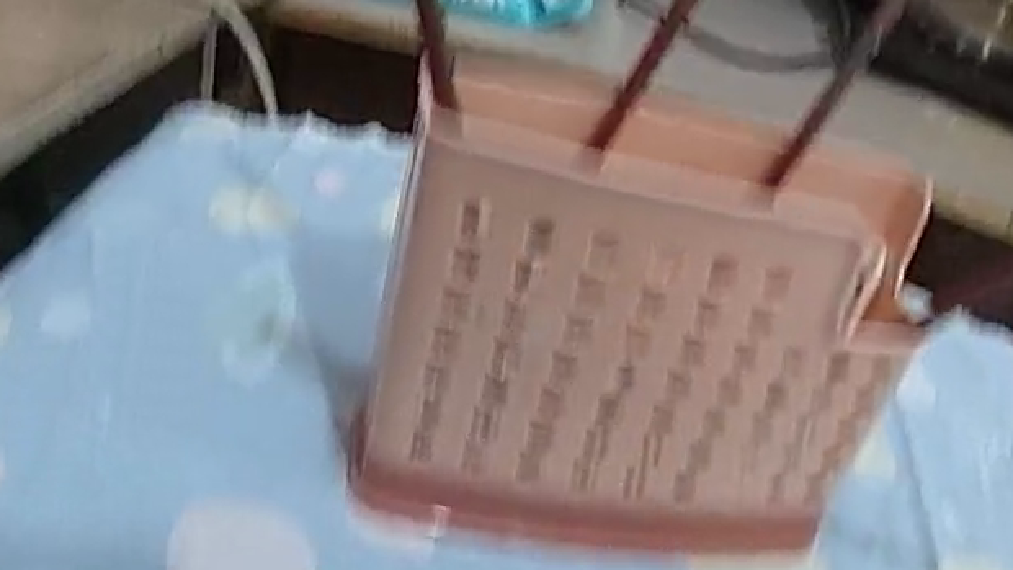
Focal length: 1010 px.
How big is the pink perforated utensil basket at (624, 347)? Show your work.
True size ≈ 16.0 cm
Opposite edges: (602, 548), (694, 107)
Apparent size = √((694 - 602)² + (548 - 107)²) = 450 px
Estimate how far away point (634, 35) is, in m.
0.759
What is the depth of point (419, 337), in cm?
31.2
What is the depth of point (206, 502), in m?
0.343
